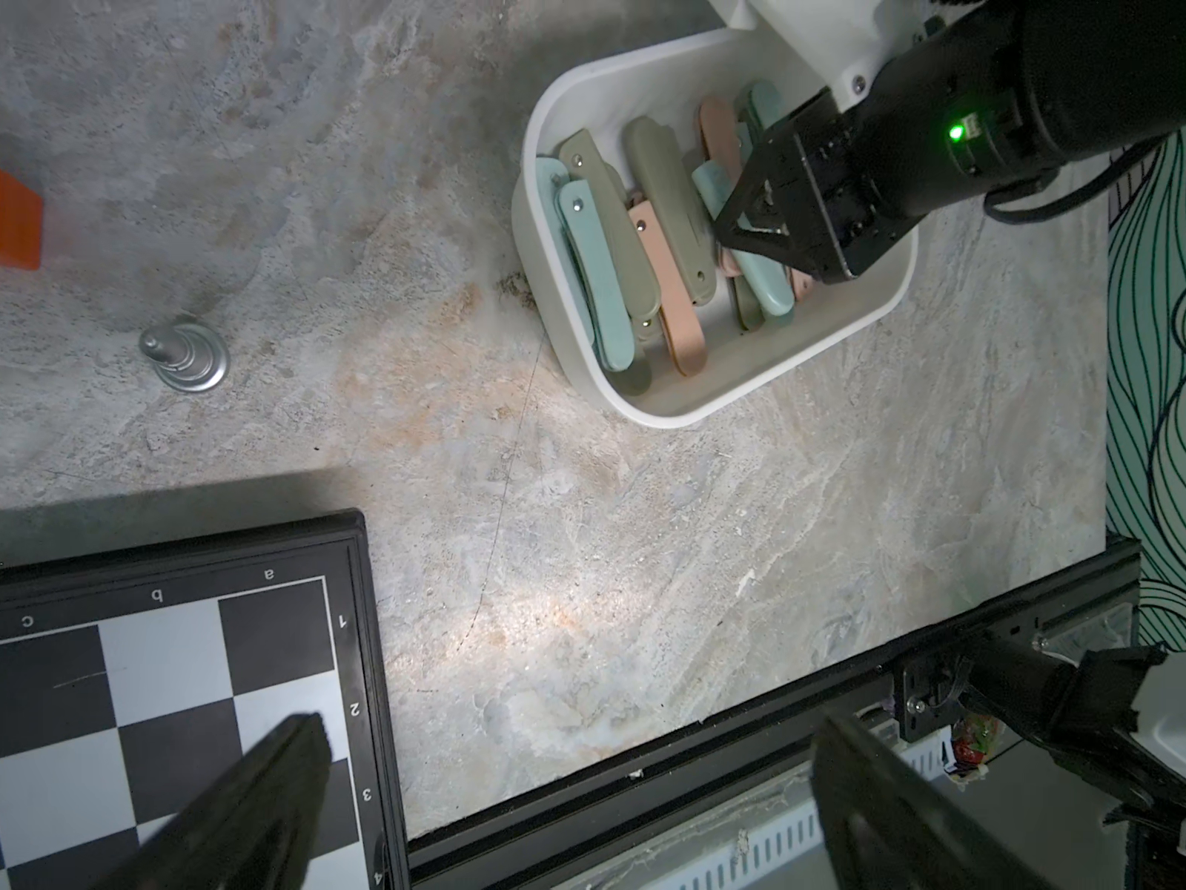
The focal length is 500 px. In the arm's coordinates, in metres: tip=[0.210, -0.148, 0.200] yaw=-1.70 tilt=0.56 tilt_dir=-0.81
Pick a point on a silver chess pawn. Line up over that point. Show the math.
Silver chess pawn: at (184, 362)
Going straight down, the gripper lands at: (434, 537)
Error right in the picture ≈ -0.101 m
Error up in the picture ≈ 0.081 m
Picture right, in the arm's axes = (cos(yaw), sin(yaw)) = (cos(-1.70), sin(-1.70)) = (-0.129, -0.992)
Picture up, in the arm's axes = (-sin(yaw), cos(yaw)) = (0.992, -0.129)
Move = error right × picture right + error up × picture up = -0.101 × (-0.129, -0.992) + 0.081 × (0.992, -0.129) = (0.093, 0.090) m
Goal = tip + move = (0.210, -0.148) + (0.093, 0.090) = (0.303, -0.058) m
Length of the move = √(0.093² + 0.090²) = 0.129 m
Lined up before the move (within 0.02 m)? 0.129 ≥ 0.02, so no
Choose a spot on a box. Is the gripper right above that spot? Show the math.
Box: at (709, 401)
Going straight down, the gripper lands at: (434, 537)
Error right in the picture ≈ 0.130 m
Error up in the picture ≈ 0.068 m
Picture right, in the arm's axes = (cos(yaw), sin(yaw)) = (cos(-1.70), sin(-1.70)) = (-0.129, -0.992)
Picture up, in the arm's axes = (-sin(yaw), cos(yaw)) = (0.992, -0.129)
Move = error right × picture right + error up × picture up = 0.130 × (-0.129, -0.992) + 0.068 × (0.992, -0.129) = (0.051, -0.138) m
Goal = tip + move = (0.210, -0.148) + (0.051, -0.138) = (0.261, -0.286) m
Length of the move = √(0.051² + (-0.138)²) = 0.147 m
Lined up (within 0.02 m)? 0.147 ≥ 0.02, so no
